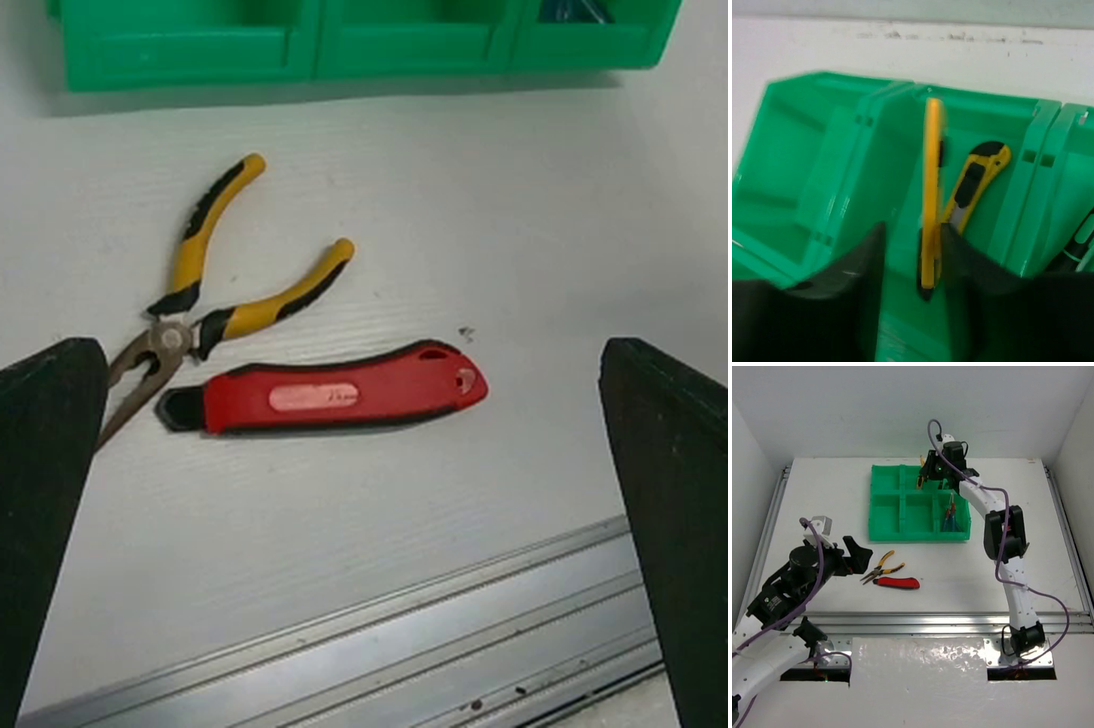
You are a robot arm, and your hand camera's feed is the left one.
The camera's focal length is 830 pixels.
end effector lateral offset to the red utility knife at column 335, row 387: Left by 0.016m
approach-axis distance from fingertips to the red utility knife at column 335, row 387: 0.119m
